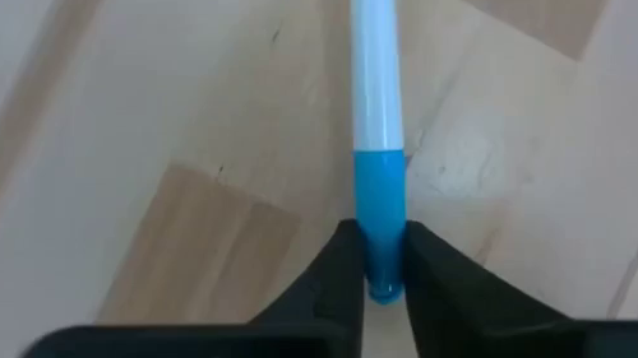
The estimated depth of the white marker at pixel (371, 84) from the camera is 3.8 inches.
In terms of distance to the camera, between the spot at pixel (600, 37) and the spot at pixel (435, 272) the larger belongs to the spot at pixel (600, 37).
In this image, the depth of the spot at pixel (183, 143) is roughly 4.2 inches.
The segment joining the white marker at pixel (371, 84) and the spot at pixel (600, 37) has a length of 2.7 inches.
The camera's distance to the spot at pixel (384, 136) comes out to 3.8 inches.
